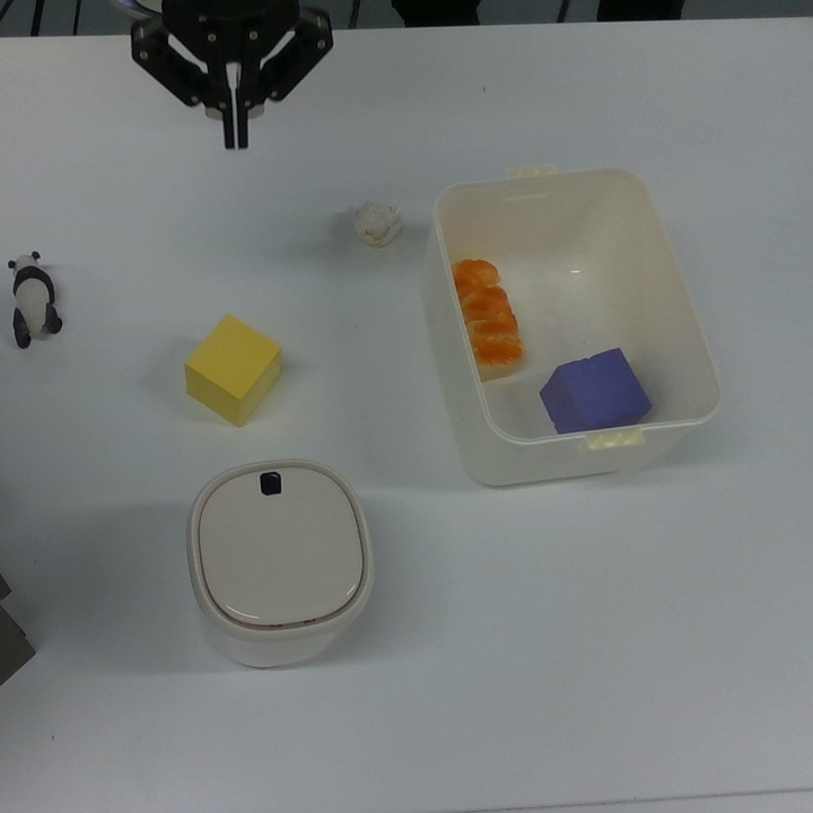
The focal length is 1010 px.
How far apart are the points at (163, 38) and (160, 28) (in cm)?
0.8
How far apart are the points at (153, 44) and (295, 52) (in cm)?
9.0
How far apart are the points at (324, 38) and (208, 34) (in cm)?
7.4
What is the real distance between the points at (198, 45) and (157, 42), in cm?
2.6
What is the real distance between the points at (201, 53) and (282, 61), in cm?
6.2
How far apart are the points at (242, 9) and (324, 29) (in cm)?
7.5
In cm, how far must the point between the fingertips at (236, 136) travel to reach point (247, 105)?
4.2
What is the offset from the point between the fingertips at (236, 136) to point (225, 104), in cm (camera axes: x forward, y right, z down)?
-4.3, -0.6, -0.9
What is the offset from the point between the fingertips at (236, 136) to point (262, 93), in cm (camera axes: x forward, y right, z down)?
-4.2, 1.8, -1.7
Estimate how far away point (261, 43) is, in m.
0.62
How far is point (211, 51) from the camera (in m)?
0.62
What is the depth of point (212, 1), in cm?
56.9
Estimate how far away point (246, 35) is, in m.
0.61
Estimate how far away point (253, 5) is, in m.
0.57
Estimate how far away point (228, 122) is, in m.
0.68
